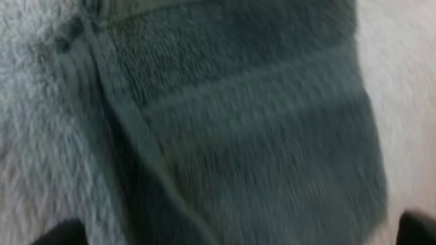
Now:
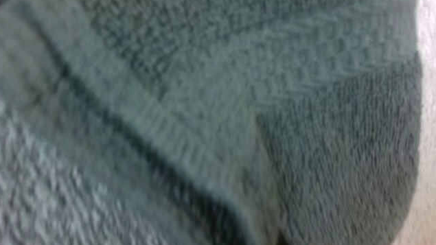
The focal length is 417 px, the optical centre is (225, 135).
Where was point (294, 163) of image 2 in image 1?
[297, 158]
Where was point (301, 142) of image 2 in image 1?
[300, 144]
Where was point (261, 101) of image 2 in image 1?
[271, 116]
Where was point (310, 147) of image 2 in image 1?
[307, 148]
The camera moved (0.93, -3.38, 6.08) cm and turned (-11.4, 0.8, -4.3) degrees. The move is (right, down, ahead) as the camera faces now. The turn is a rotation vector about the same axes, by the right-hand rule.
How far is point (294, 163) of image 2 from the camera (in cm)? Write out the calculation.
Same point in image 1: (297, 158)
Lens distortion: small
Without the rotation = (297, 158) rotated by (11.4, -0.8, 4.3) degrees = (293, 80)
Shift in y = 80 - 163 = -83 px
Pixels from centre = 80 - 135 = -55 px
Depth = (focal length × move down - pixels from centre × move ahead) / shift = (417 × (-3.38) - (-55) × 6.08) / (-83) = (-1409.46 - (-334.4)) / (-83) = -1075.06 / (-83) = 13.0 cm
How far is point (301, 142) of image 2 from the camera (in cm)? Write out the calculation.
Same point in image 1: (300, 144)
Lens distortion: small
Without the rotation = (300, 144) rotated by (11.4, -0.8, 4.3) degrees = (297, 66)
Shift in y = 66 - 142 = -76 px
Pixels from centre = 66 - 135 = -69 px
Depth = (focal length × move down - pixels from centre × move ahead) / shift = (417 × (-3.38) - (-69) × 6.08) / (-76) = (-1409.46 - (-419.52)) / (-76) = -989.94 / (-76) = 13.0 cm
